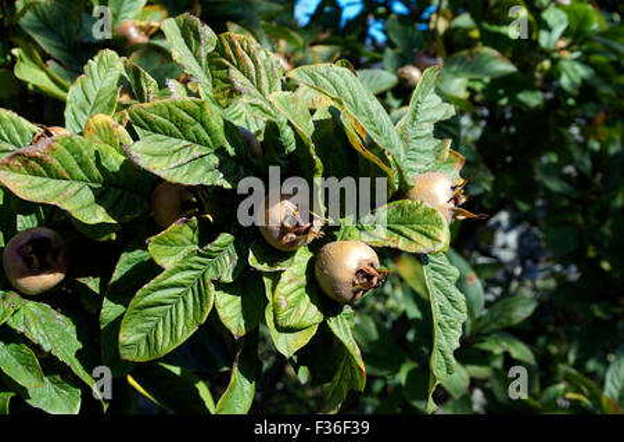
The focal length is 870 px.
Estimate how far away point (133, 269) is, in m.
0.456
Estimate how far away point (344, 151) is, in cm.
46.0
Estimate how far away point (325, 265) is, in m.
0.439
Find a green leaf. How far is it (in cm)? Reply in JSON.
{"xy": [444, 316], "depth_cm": 46.1}
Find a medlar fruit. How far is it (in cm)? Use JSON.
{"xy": [440, 194], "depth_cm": 45.9}
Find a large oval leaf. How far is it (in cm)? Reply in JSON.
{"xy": [175, 302], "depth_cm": 43.9}
